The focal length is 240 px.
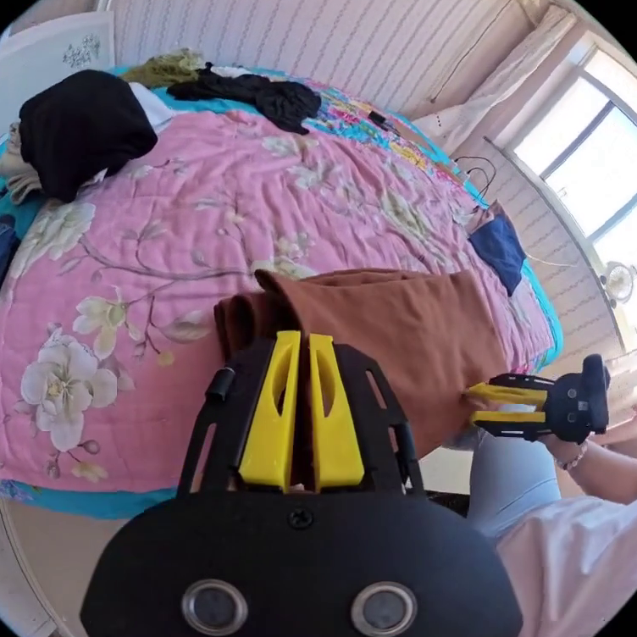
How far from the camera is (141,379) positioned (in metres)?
0.205

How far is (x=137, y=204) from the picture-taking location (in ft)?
0.967

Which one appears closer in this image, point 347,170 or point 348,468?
point 348,468

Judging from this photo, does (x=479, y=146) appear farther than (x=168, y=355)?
Yes

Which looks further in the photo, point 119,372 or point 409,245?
point 409,245

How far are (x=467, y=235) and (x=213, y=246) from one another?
2.645 feet

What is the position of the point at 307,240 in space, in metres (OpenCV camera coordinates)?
(-0.018, -0.128, 0.383)

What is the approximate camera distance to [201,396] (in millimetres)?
229

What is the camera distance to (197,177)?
1.180 feet

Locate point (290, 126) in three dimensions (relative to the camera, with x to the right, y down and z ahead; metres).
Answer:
(-0.078, -0.579, 0.584)

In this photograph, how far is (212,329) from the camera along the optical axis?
264mm

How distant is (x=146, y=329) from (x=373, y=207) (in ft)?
1.780

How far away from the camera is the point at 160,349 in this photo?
0.227 m

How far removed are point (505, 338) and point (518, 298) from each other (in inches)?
13.07

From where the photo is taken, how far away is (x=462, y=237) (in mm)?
681

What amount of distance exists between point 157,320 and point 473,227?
0.979m

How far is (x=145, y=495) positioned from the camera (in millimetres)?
175

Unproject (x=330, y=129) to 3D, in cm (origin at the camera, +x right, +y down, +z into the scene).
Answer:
(5.3, -71.5, 74.1)

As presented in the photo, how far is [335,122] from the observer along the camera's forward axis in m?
0.814

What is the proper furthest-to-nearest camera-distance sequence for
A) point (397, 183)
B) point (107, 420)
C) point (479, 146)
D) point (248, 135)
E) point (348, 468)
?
point (479, 146), point (397, 183), point (248, 135), point (107, 420), point (348, 468)

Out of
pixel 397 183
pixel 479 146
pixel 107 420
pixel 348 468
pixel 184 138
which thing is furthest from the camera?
pixel 479 146

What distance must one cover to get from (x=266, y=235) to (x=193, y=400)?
254mm

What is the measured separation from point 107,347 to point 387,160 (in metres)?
0.912
